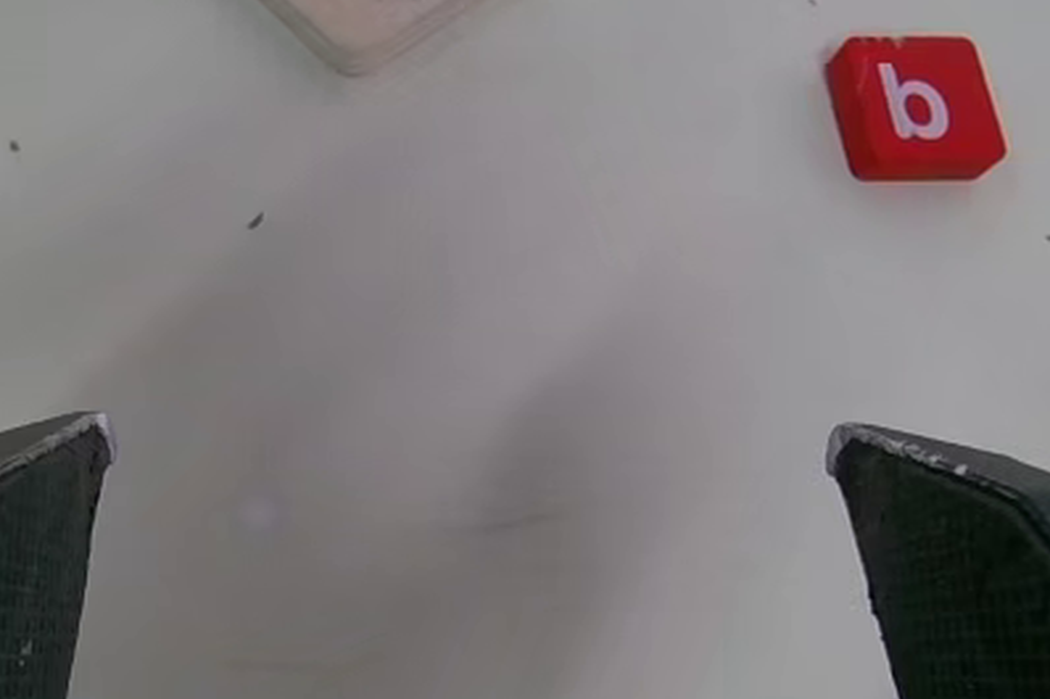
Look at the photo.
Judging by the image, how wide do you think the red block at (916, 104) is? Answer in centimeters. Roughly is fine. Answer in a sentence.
Edge to edge, the red block at (916, 104) spans 3 cm.
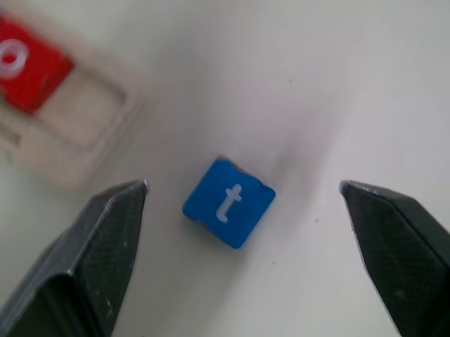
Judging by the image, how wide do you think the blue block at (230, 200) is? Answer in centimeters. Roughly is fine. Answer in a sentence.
Edge to edge, the blue block at (230, 200) spans 3 cm.
